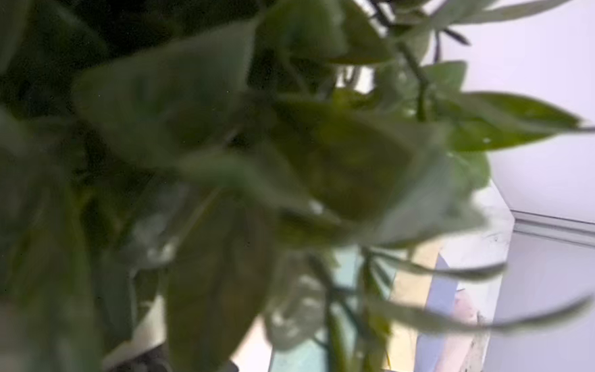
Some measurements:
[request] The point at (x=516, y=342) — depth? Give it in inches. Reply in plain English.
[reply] The estimated depth of the point at (x=516, y=342) from the camera is 37 inches.
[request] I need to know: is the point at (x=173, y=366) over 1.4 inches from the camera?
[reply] Yes.
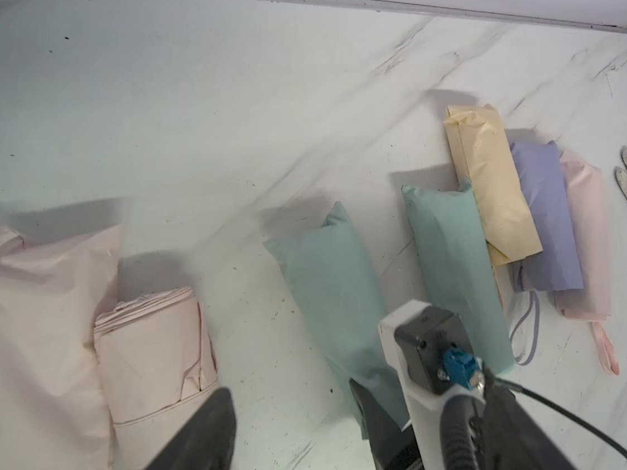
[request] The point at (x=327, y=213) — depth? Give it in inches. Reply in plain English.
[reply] The estimated depth of the point at (x=327, y=213) from the camera is 14 inches.
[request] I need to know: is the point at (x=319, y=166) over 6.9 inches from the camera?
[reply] Yes.
